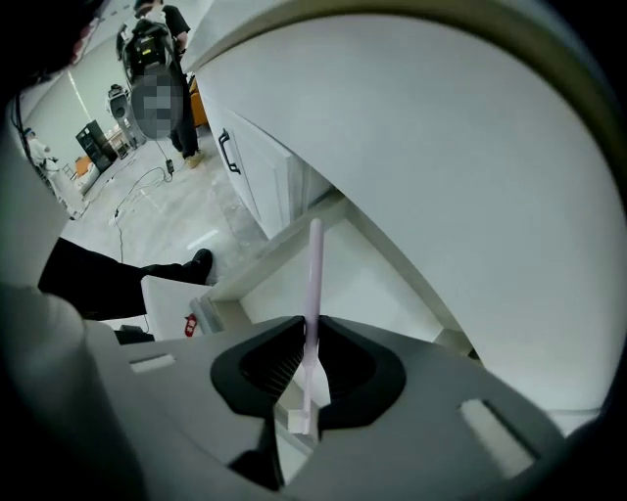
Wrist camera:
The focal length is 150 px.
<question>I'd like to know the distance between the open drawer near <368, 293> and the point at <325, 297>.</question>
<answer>6.1 cm</answer>
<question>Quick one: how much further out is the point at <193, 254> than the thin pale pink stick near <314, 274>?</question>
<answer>62.6 cm</answer>
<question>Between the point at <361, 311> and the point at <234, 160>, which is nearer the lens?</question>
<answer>the point at <361, 311></answer>
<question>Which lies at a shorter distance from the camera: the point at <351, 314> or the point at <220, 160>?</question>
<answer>the point at <351, 314></answer>
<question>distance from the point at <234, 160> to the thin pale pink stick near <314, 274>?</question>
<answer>41.4 cm</answer>
